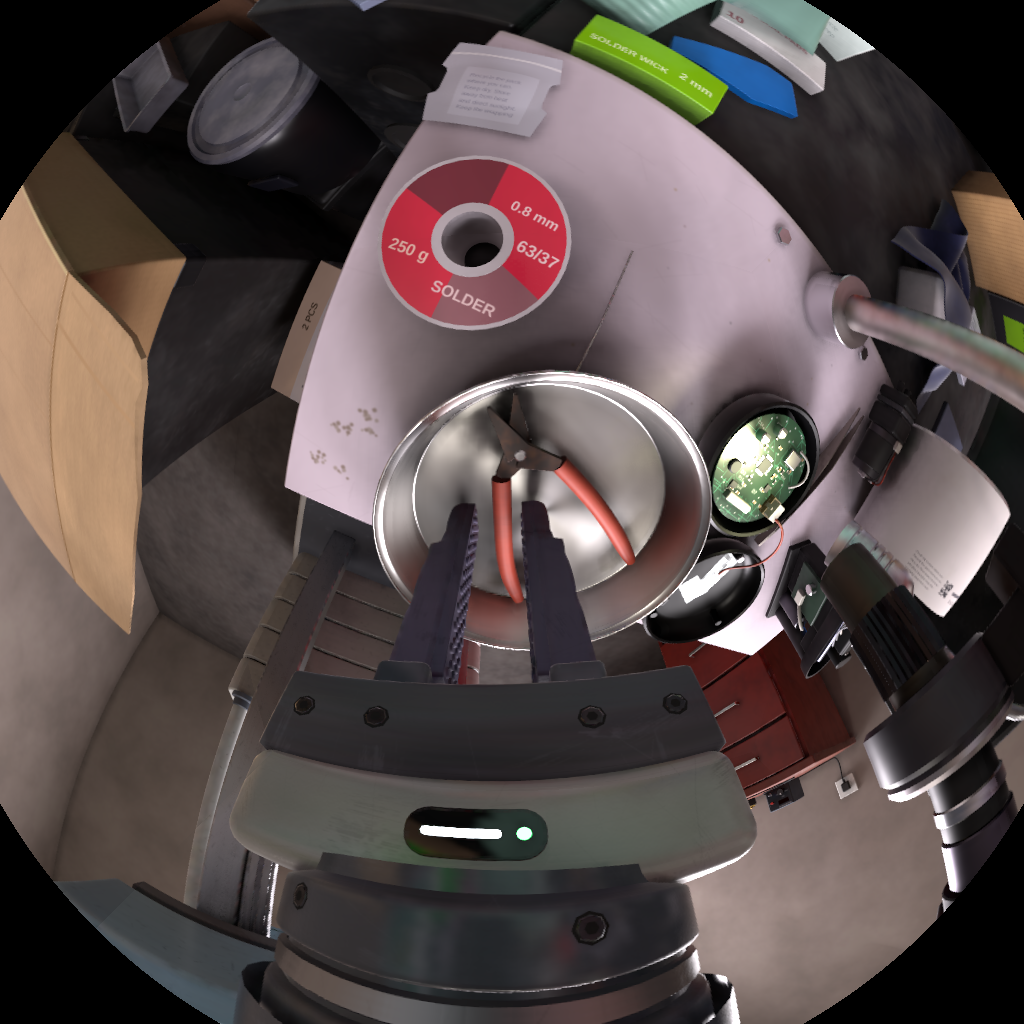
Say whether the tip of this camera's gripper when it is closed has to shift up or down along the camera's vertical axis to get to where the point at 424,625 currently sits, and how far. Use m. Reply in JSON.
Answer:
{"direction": "down", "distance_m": 0.027}

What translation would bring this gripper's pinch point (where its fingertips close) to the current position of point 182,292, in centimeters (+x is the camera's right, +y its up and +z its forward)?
(-29.5, 20.4, 0.9)

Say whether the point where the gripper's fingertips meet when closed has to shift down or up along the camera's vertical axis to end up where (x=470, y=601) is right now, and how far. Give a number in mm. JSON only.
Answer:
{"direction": "down", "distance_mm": 48}

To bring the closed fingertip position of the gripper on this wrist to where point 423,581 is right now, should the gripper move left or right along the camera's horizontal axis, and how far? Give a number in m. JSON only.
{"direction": "left", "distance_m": 0.022}

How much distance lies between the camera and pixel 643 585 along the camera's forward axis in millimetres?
182

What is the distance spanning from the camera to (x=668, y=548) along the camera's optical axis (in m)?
0.171

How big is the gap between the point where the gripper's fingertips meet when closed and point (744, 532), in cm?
14.2

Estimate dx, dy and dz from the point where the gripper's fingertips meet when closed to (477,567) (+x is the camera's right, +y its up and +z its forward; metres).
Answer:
(-0.013, -0.028, 0.026)

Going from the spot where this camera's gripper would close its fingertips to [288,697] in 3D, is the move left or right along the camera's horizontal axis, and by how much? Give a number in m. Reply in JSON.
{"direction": "left", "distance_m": 0.037}

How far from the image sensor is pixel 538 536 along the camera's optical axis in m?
0.130

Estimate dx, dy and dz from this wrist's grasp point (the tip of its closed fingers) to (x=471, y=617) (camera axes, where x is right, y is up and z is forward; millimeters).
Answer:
(-16, -56, 22)

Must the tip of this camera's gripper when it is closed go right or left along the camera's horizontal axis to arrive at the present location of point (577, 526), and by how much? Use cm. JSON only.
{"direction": "right", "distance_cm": 3.9}

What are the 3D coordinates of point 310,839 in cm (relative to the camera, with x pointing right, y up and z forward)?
(-2.8, -4.5, 2.8)

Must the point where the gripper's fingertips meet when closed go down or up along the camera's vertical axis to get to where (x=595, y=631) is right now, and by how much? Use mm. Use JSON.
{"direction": "down", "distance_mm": 64}

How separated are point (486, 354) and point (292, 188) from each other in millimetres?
485

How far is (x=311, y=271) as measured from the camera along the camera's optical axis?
377mm

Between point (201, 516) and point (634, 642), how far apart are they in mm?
1816

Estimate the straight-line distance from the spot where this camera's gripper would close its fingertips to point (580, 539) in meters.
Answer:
0.046

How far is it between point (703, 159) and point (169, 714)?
2.466 m

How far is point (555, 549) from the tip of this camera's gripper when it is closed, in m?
0.051
